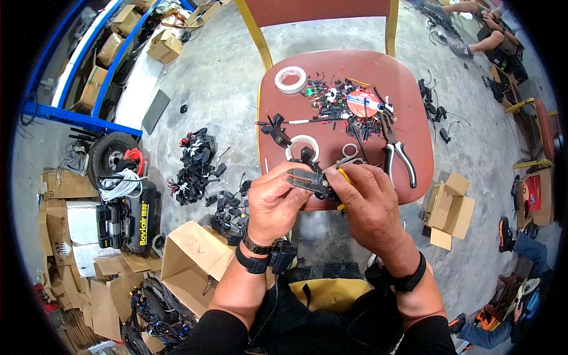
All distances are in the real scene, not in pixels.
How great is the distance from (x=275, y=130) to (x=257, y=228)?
180mm

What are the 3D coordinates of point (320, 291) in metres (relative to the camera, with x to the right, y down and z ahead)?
(0.101, 0.356, 0.498)

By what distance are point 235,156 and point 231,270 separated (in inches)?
27.37

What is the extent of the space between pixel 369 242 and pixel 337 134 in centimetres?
21.2

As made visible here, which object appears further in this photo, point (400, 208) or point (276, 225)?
point (400, 208)

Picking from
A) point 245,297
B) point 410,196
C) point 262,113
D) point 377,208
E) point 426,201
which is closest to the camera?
point 377,208

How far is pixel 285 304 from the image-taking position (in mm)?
390

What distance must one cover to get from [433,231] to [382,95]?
624 mm

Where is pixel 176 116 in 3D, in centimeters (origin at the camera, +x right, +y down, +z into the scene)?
(-77.4, -44.5, 102.3)

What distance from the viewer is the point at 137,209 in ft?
2.589

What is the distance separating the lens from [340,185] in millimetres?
216

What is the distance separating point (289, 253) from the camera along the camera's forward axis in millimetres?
292

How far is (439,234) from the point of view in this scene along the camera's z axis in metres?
0.566

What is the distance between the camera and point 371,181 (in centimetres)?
21.4

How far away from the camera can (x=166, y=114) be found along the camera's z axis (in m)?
1.060

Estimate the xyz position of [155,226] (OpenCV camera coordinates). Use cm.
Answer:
(-94.2, 32.7, 100.6)

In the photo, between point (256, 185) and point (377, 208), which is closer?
point (377, 208)

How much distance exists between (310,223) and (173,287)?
76.2 cm

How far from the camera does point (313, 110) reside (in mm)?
356

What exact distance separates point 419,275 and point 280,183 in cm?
26.7

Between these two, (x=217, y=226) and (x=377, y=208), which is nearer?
(x=377, y=208)

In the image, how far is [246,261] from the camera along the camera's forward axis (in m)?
0.270

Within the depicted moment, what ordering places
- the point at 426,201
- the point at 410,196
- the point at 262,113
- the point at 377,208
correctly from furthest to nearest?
the point at 426,201, the point at 262,113, the point at 410,196, the point at 377,208
